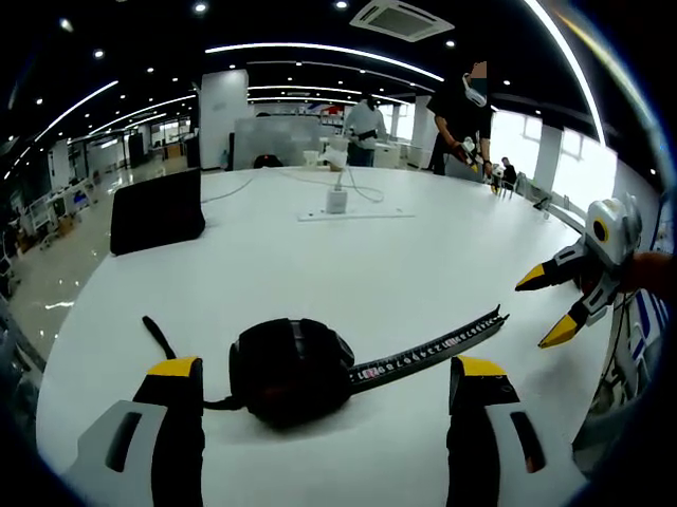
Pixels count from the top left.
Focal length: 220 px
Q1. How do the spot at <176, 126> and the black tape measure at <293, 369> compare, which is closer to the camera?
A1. the black tape measure at <293, 369>

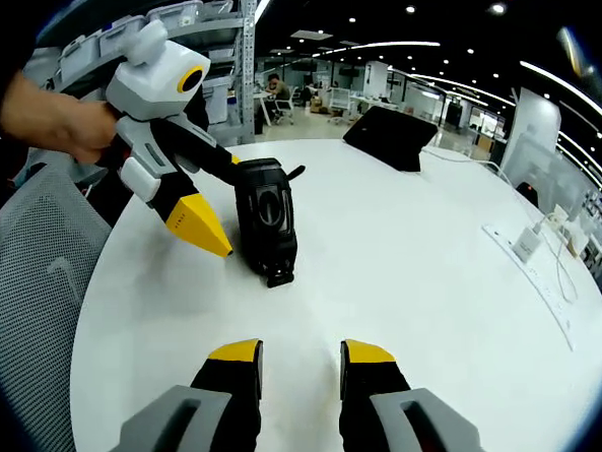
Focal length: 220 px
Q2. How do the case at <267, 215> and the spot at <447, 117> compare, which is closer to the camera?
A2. the case at <267, 215>

